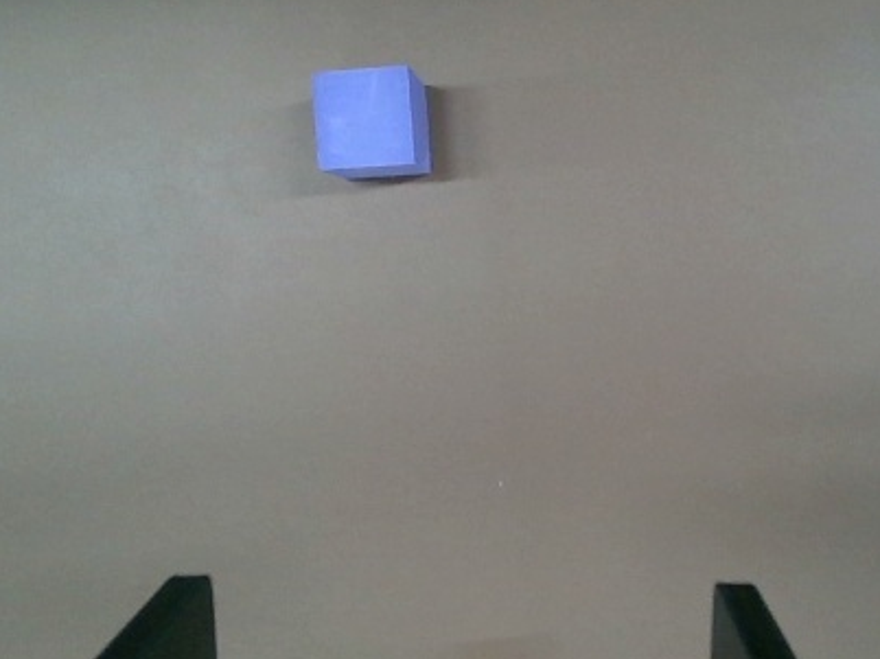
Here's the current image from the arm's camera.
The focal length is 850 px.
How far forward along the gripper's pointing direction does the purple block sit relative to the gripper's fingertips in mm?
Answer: 366 millimeters.
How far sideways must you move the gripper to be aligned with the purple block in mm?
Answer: 80 millimeters to the left.
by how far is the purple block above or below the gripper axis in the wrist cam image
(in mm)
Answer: 119 millimeters up.
